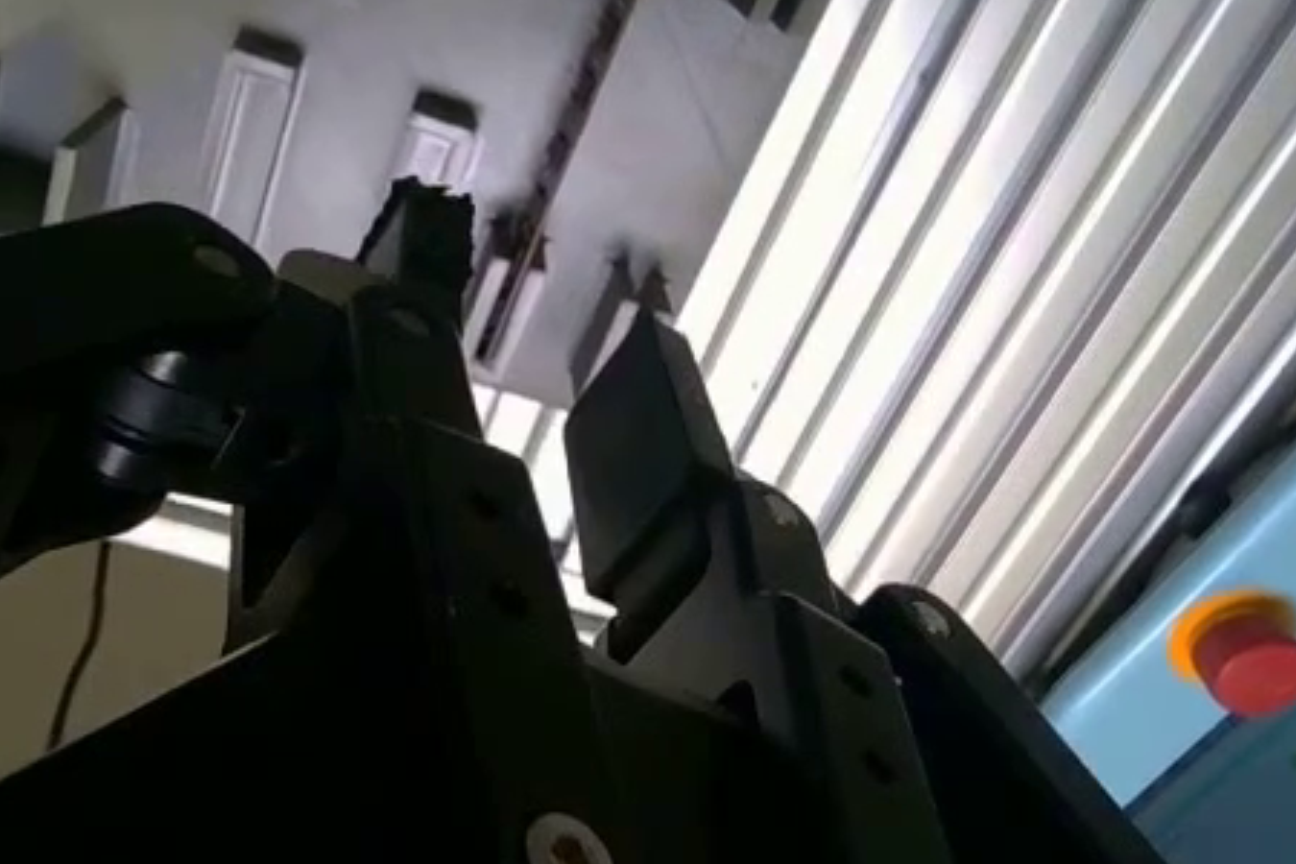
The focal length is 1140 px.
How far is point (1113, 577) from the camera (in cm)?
37.6
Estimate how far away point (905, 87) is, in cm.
30.0
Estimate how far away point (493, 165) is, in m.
0.30
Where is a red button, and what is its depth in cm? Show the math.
Pixel: (1257, 669)
Endpoints: (1215, 626), (1292, 703)
Size in pixels = √((1292 − 1215)² + (703 − 626)²) = 109 px
True size ≈ 3.1 cm
Depth = focal length × true size ÷ size in pixels = 1140 × 3.1 ÷ 109 = 32.4 cm
